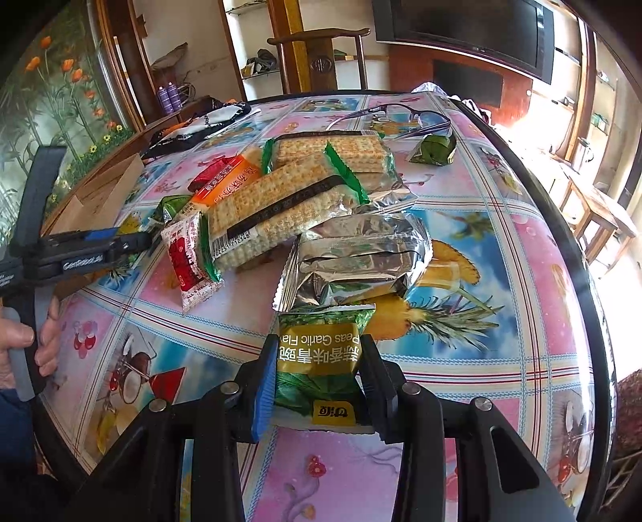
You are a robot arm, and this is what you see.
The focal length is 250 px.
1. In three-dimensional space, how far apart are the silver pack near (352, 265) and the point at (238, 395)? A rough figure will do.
Roughly 88 mm
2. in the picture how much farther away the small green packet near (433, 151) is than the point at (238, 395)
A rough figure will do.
Roughly 138 mm
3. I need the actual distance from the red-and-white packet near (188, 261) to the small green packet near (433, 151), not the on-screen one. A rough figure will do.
Roughly 248 mm
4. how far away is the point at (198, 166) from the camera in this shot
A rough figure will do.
Roughly 313 mm
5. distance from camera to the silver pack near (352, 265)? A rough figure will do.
Roughly 133 mm
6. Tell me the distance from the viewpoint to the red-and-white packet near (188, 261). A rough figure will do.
Roughly 151 mm
